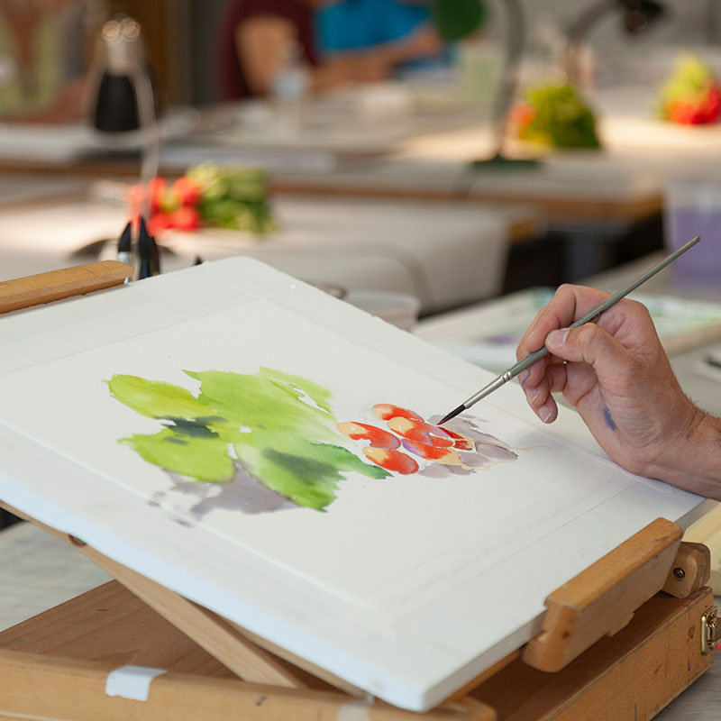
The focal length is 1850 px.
Where along the depth axis is the spot at (23, 312), counting from the camera? Measure in mm. No need to be exact.
1098
The paintbrush at pixel (576, 323) is how far from the camera? Measure in mm. No need to be exact.
1165
Work out how far the spot at (662, 607) is from the camera's viewpoint. Measure in mm. No need to be exact.
1097
Checking: how far is the spot at (106, 392) from my camera right now? Measure in mm. No need to be exact.
1039
Taking depth into account, what's the distance between the paintbrush at pixel (576, 323) and the spot at (67, 561)? Measure in mm. No need to be exact.
390
What's the depth of the spot at (67, 561) in this frame? Measure in mm. No need to be exact.
1274
